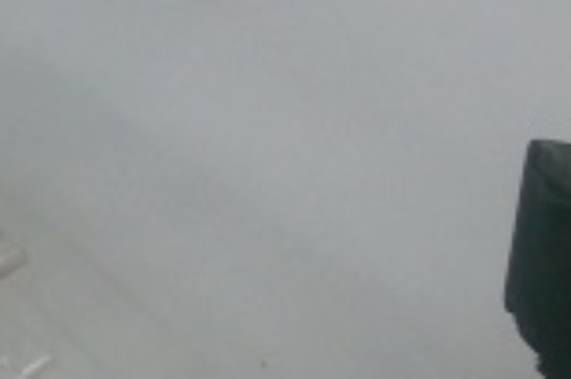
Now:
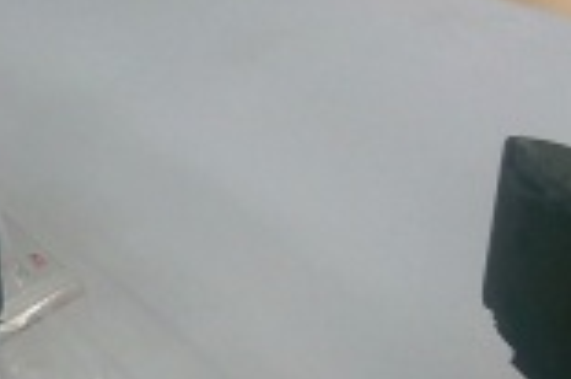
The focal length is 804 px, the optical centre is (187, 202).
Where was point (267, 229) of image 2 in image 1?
[234, 189]
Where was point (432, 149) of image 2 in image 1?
[409, 102]
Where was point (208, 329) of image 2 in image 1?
[171, 297]
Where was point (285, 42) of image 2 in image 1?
out of view
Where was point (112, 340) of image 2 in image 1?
[67, 310]
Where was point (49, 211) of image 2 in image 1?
[0, 171]
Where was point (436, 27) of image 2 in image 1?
out of view
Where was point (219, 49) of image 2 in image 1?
out of view
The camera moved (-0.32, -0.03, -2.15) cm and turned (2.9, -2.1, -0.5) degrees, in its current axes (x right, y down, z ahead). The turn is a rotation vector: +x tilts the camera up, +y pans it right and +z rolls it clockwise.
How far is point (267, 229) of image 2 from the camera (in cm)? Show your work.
In image 1: (234, 189)
Lens distortion: small
Corrected for the turn = (234, 189) rotated by (-2.9, 2.1, 0.5) degrees = (264, 230)
Shift in x = 264 - 267 = -3 px, too small to triangulate
Estimated depth: about 31.4 cm
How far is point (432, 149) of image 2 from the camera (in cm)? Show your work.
In image 1: (409, 102)
Lens distortion: small
Corrected for the turn = (409, 102) rotated by (-2.9, 2.1, 0.5) degrees = (441, 144)
Shift in x = 441 - 432 = 9 px, too small to triangulate
Estimated depth: about 34.7 cm
